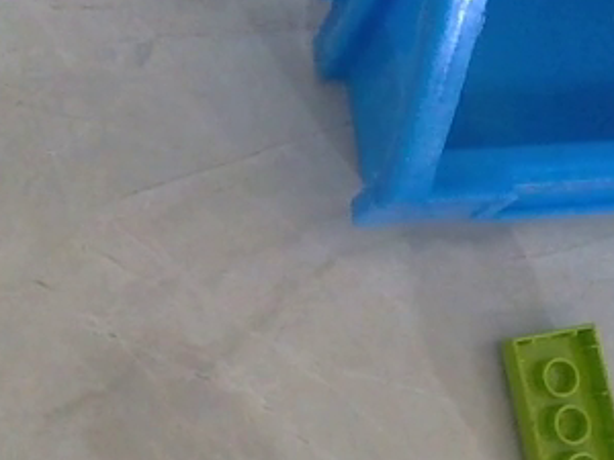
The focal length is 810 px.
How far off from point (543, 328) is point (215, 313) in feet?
0.39

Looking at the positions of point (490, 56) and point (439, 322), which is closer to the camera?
point (439, 322)

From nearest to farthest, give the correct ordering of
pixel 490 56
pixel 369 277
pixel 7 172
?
pixel 7 172 < pixel 369 277 < pixel 490 56

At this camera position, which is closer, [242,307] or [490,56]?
[242,307]

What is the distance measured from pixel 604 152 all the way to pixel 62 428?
189 mm

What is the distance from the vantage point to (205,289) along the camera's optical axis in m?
0.27

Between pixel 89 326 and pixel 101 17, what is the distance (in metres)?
0.11

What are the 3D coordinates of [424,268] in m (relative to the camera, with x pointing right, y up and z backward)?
(0.041, -0.014, -0.287)

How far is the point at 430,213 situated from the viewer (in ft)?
0.88

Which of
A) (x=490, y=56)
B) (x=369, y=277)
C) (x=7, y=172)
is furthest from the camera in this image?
(x=490, y=56)

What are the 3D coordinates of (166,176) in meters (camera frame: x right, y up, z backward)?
(-0.048, 0.018, -0.272)

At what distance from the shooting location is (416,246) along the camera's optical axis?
289 millimetres

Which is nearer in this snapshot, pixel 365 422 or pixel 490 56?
pixel 365 422

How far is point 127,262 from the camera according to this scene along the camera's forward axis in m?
0.26

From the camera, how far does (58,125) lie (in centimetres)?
26.7

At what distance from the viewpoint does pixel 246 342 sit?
26.6 cm

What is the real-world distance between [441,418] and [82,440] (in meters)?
0.12

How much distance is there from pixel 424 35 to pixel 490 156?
5.7 centimetres

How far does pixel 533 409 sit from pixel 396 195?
0.10 meters

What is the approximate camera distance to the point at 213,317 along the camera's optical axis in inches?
10.44

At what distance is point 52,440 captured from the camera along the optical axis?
0.800ft

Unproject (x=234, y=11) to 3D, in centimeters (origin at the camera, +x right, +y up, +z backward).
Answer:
(-2.7, 7.9, -29.2)

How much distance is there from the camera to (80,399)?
0.25 metres
